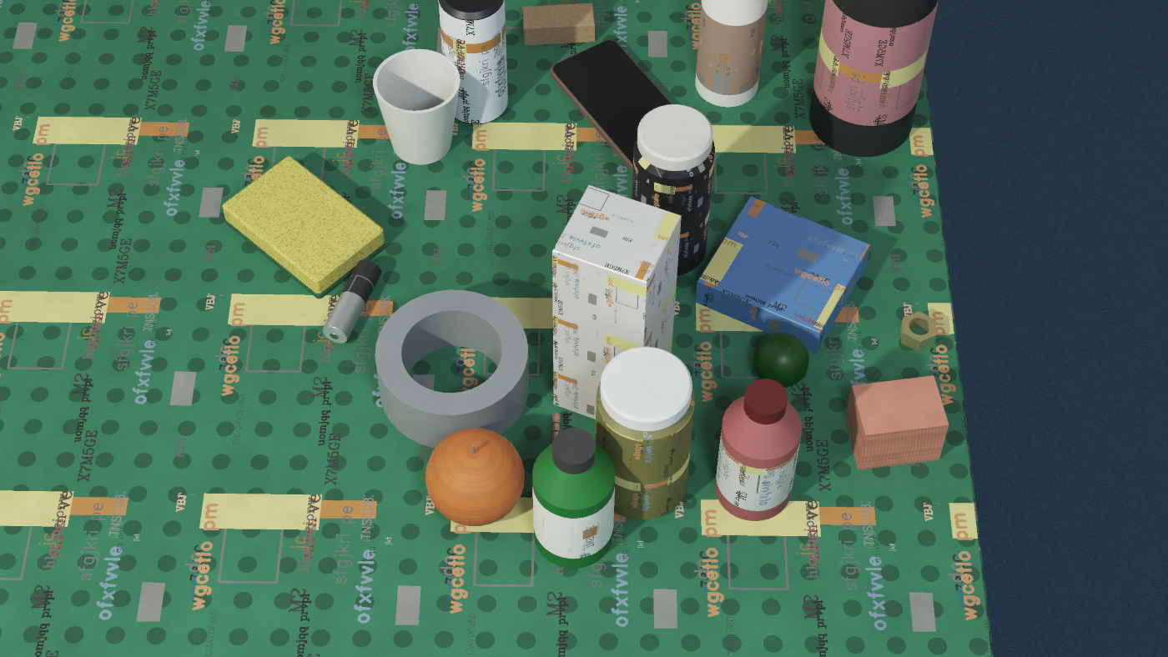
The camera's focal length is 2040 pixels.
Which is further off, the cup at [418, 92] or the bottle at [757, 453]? the cup
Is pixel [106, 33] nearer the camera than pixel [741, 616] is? no
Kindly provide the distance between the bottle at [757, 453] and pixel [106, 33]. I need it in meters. 0.74 meters
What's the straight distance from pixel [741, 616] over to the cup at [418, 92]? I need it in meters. 0.54 meters
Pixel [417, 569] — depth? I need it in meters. 1.49 meters
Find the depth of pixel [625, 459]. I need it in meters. 1.44 meters
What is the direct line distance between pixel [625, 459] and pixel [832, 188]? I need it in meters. 0.38 meters
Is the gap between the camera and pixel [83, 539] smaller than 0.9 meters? no
